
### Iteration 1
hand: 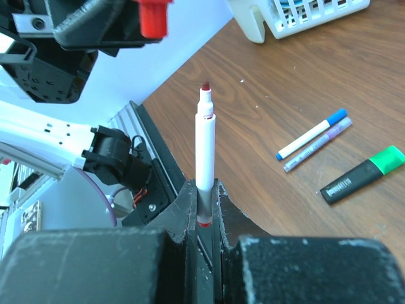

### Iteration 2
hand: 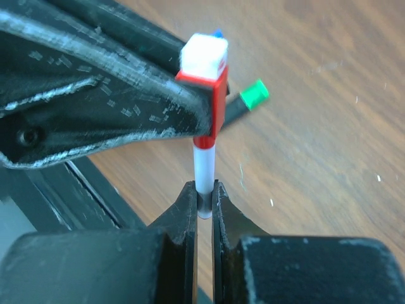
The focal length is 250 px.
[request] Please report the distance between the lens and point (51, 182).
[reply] 40.0 cm
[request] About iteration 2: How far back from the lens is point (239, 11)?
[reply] 35.2 cm
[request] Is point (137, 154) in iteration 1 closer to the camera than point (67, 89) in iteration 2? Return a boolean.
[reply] false
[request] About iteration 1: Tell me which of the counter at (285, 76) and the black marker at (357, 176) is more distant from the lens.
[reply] the counter
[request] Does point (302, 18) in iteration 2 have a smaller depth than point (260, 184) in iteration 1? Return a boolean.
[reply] true
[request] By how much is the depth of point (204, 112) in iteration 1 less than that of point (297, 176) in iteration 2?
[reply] 23.1 cm
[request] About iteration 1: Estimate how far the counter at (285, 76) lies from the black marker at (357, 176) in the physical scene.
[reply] 24.6 cm
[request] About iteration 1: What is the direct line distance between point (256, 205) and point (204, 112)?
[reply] 30.2 cm
